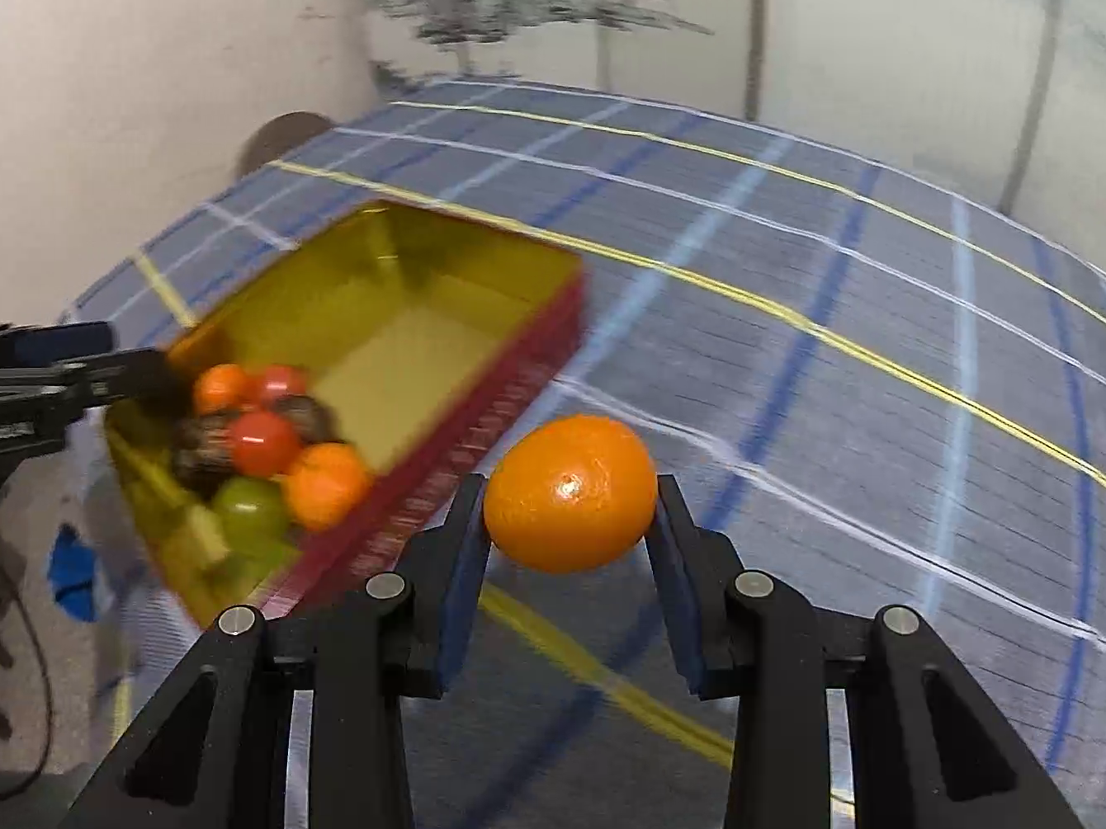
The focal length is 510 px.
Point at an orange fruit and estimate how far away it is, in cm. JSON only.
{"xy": [571, 496], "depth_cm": 9.7}
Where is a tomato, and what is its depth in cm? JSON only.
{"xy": [264, 445], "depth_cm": 17.4}
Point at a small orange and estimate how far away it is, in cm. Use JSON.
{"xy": [223, 388], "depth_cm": 21.7}
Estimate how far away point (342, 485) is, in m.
0.182
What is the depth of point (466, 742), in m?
0.133
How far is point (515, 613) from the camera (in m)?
0.169
